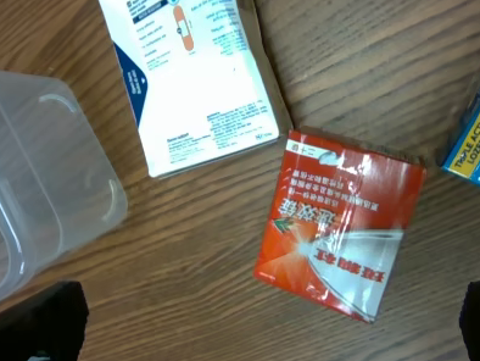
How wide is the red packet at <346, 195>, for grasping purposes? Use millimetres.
approximately 67 millimetres

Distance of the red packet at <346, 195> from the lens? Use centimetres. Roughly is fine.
approximately 20 centimetres

